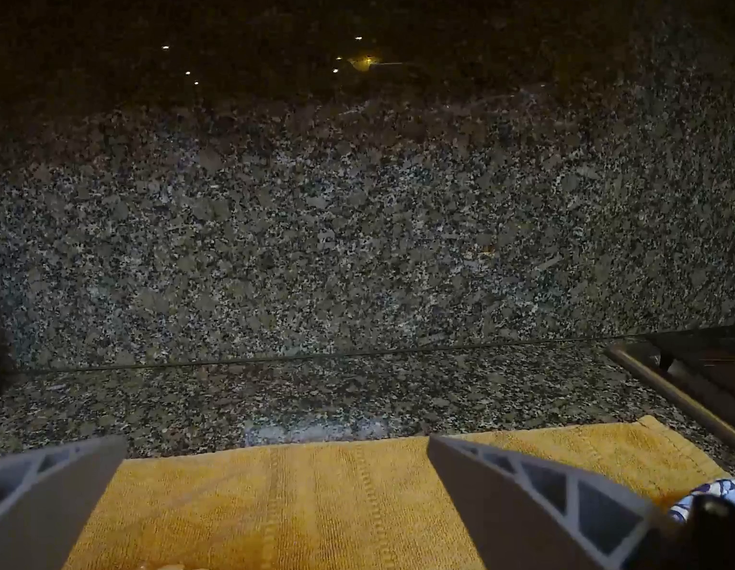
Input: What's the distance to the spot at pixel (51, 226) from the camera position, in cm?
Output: roughly 44.9 centimeters
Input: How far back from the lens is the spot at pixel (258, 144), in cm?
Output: roughly 48.2 centimeters
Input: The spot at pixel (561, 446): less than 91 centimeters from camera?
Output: yep
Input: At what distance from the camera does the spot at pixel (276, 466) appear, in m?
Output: roughly 0.351 meters
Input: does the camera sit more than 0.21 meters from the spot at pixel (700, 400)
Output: yep
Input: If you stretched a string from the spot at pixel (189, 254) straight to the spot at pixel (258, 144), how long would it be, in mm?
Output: roughly 142 millimeters
